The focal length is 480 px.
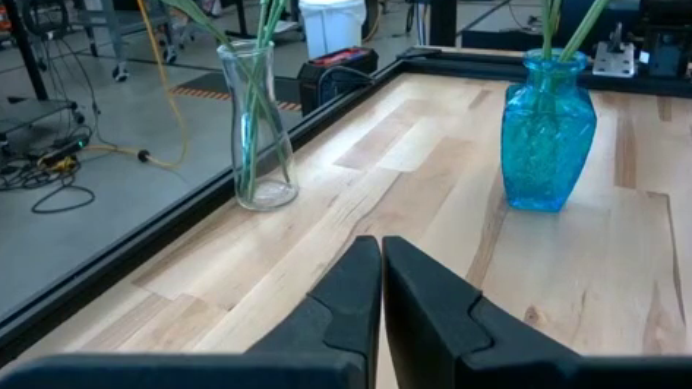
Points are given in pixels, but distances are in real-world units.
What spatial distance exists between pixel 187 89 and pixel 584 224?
3468 millimetres

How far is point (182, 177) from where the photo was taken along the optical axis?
226.8 centimetres

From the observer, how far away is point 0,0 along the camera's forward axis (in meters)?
2.660

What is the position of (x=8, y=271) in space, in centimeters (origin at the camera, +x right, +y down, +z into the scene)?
(-124.3, 28.2, 171.5)

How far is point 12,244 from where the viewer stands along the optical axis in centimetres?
185.4

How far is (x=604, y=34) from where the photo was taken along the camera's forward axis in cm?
92.6

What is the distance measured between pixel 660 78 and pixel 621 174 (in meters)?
0.274

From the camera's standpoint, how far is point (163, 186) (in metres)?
2.204

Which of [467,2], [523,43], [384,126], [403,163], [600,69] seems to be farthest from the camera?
[467,2]

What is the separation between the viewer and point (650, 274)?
32.9 cm

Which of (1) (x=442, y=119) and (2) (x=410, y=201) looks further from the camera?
(1) (x=442, y=119)

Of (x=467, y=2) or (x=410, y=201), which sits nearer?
(x=410, y=201)

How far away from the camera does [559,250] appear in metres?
0.356

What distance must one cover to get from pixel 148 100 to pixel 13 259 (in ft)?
5.935

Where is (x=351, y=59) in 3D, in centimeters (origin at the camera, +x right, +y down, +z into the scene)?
(2.9, -71.0, 245.3)

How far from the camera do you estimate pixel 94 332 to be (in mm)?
304

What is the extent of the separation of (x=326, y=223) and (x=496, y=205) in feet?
0.485
